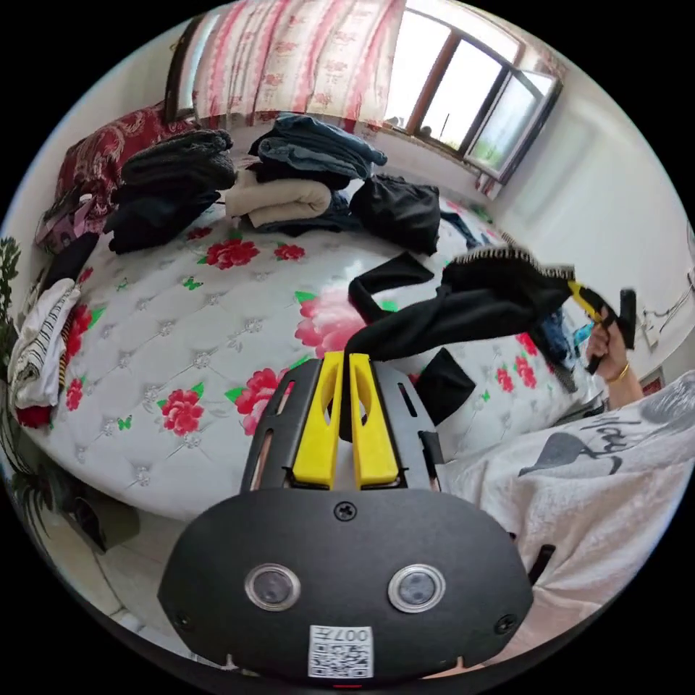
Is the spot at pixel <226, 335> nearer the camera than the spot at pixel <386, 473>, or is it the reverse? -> The spot at pixel <386, 473>
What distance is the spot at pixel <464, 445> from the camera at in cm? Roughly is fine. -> ~33 cm
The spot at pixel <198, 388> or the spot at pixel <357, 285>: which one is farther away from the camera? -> The spot at pixel <357, 285>
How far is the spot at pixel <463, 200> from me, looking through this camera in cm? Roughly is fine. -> ~148 cm
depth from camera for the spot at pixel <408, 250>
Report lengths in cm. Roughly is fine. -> ~63 cm
